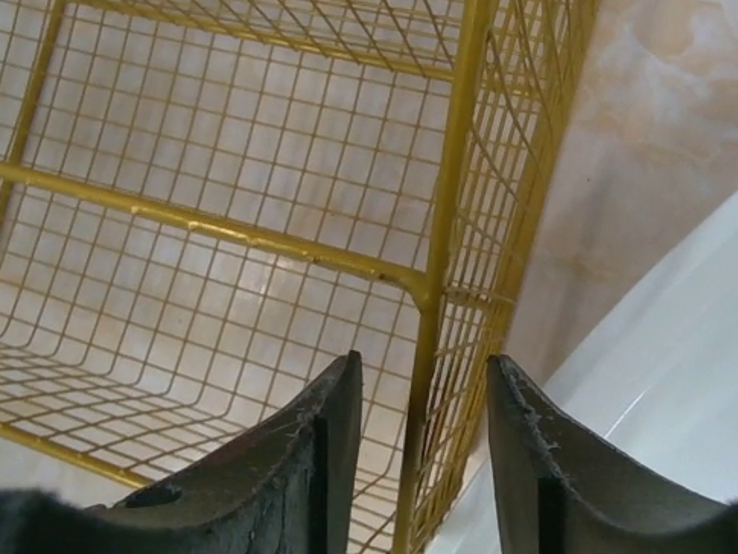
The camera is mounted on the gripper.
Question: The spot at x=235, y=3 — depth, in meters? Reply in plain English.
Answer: Relative to the camera, the spot at x=235, y=3 sits at a depth of 0.306 metres.

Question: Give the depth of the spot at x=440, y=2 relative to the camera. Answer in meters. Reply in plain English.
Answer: From where the picture was taken, the spot at x=440, y=2 is about 0.275 metres away.

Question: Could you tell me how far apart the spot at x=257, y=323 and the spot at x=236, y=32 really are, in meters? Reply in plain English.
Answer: The spot at x=257, y=323 and the spot at x=236, y=32 sit about 0.132 metres from each other.

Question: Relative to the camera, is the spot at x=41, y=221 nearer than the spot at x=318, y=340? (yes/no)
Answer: no

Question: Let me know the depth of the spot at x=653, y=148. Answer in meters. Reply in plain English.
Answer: Relative to the camera, the spot at x=653, y=148 sits at a depth of 0.249 metres.

